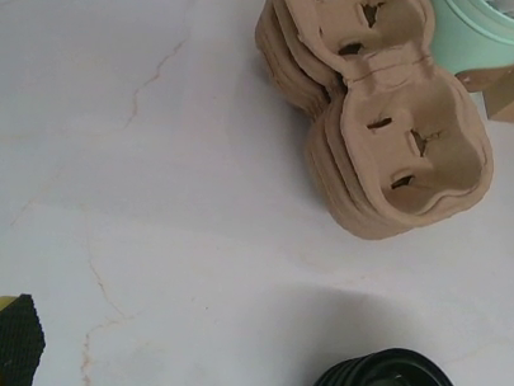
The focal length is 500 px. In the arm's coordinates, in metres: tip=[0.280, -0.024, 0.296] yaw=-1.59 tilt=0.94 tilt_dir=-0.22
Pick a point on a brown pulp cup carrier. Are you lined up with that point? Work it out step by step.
Brown pulp cup carrier: pixel (396, 150)
Where the gripper would land, going straight down: (177, 364)
Gap right in the picture ≈ 0.144 m
Gap up in the picture ≈ 0.144 m
Picture right, in the arm's axes = (cos(yaw), sin(yaw)) = (cos(-1.59), sin(-1.59)) = (-0.019, -1.000)
Picture up, in the arm's axes = (-sin(yaw), cos(yaw)) = (1.000, -0.019)
Move = gap right * picture right + gap up * picture up = 0.144 * (-0.019, -1.000) + 0.144 * (1.000, -0.019) = (0.141, -0.147) m
Target = tip + move = (0.280, -0.024) + (0.141, -0.147) = (0.421, -0.171) m
Length of the move = sqrt(0.141^2 + (-0.147)^2) = 0.204 m
Lined up (within 0.02 m)? 0.204 >= 0.02, so no
